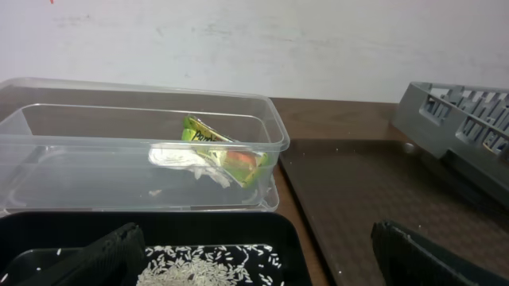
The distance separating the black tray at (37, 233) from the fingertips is 0.247 metres.
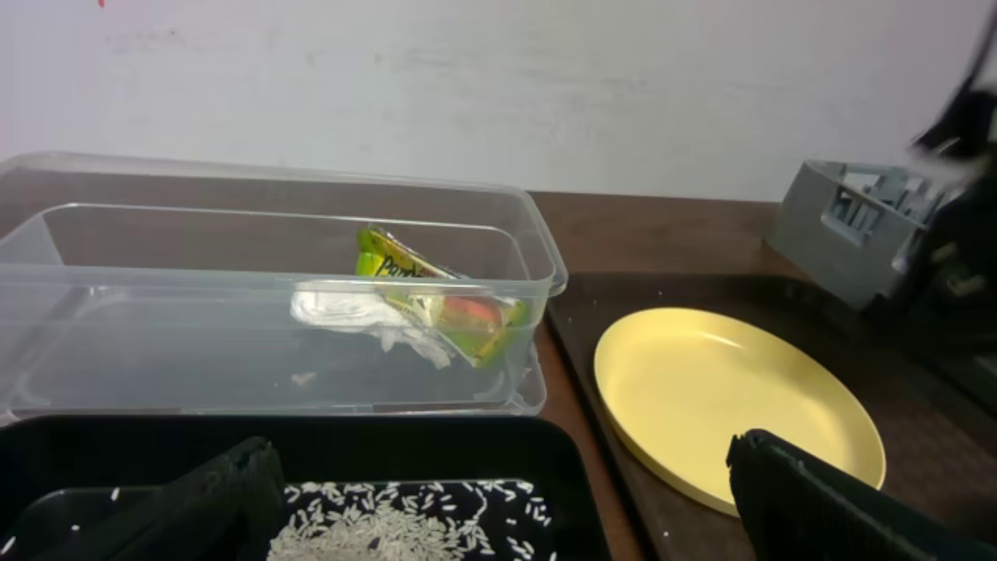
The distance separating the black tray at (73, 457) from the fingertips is 0.247 metres.
